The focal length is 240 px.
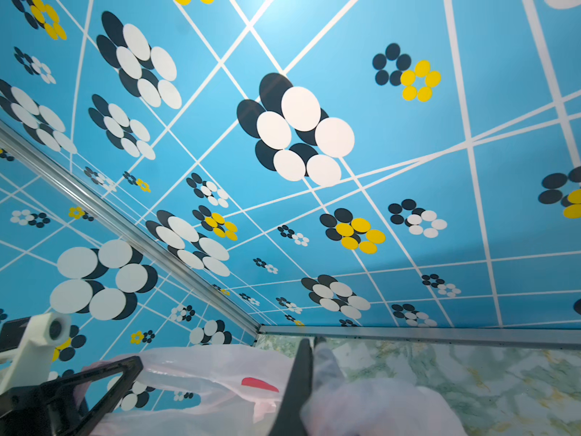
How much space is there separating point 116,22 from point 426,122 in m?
0.43

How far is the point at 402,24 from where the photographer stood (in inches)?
8.50

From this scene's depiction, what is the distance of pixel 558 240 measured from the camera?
0.929 ft

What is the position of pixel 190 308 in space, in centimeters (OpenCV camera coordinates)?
(-32.8, 28.2, 84.6)

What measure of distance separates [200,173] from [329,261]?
31.1cm

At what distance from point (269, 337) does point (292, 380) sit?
0.85 meters

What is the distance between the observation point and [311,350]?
84mm

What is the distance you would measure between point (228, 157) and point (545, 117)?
415 millimetres

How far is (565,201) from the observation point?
0.826ft

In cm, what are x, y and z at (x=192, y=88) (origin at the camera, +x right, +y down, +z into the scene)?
(-14.3, -18.1, 36.8)

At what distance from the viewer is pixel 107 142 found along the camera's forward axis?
0.55 meters

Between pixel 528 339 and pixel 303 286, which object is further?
pixel 303 286

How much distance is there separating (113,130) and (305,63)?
1.444 ft

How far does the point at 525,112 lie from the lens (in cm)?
21.7

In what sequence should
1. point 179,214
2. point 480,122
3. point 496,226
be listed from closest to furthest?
point 480,122
point 496,226
point 179,214

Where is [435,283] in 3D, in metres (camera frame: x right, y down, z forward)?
(0.266, 0.112, 0.427)

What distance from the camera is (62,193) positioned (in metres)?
0.71

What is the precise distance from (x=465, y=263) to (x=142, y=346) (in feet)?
2.76

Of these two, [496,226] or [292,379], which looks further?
[496,226]

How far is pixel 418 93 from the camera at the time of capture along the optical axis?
0.808 feet

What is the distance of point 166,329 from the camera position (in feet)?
2.59

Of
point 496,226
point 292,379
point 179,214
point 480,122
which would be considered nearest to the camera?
point 292,379

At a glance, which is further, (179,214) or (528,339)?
(179,214)
